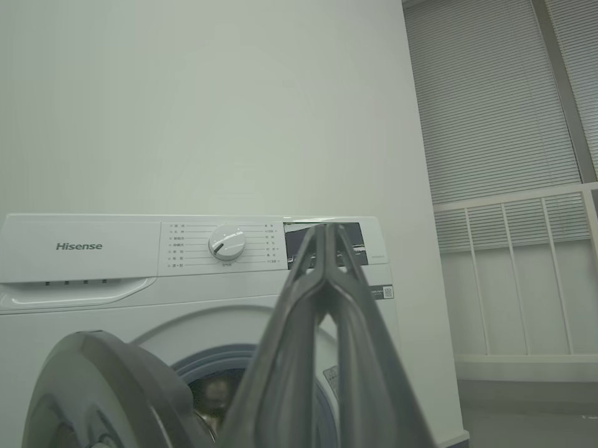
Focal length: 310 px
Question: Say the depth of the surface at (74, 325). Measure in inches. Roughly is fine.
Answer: 17 in

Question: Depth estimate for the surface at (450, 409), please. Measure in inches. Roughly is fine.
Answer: 46 in

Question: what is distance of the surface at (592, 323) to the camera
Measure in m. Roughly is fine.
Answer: 1.26 m

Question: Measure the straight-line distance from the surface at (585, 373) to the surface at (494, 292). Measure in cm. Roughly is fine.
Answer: 53 cm

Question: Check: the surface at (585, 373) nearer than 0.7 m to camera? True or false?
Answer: false

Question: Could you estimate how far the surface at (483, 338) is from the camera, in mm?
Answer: 1597 mm

